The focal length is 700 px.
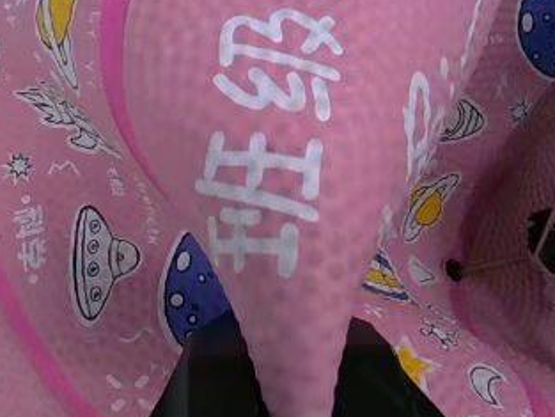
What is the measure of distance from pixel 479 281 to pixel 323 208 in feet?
0.33

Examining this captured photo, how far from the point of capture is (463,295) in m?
0.15

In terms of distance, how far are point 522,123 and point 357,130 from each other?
4.10 inches

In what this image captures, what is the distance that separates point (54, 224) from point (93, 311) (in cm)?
2.0

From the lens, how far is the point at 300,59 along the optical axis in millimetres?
69

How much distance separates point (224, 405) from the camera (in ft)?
0.21

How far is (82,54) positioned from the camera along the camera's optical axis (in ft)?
0.30

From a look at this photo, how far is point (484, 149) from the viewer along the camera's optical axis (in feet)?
0.52

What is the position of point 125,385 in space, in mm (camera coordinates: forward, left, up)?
(111, 25, -29)

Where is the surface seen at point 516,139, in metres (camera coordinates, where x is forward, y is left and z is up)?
(0.161, -0.052, 0.015)

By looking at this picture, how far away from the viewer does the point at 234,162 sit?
0.07 metres

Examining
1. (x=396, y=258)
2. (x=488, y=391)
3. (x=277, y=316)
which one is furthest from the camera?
(x=396, y=258)

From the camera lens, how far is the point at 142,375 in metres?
0.11

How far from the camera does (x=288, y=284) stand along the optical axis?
0.206 feet

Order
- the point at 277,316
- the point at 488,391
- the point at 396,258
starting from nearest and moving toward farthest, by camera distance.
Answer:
the point at 277,316 → the point at 488,391 → the point at 396,258

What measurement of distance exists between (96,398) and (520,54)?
109mm

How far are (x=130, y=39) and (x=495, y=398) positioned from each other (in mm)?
77

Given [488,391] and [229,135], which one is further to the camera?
[488,391]

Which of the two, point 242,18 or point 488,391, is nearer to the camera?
point 242,18

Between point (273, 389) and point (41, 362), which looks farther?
point (41, 362)

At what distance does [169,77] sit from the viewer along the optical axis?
7.3cm

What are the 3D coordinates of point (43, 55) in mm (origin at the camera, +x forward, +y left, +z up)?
(112, 38, 24)

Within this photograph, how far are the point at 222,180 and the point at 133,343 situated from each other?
2.19 inches
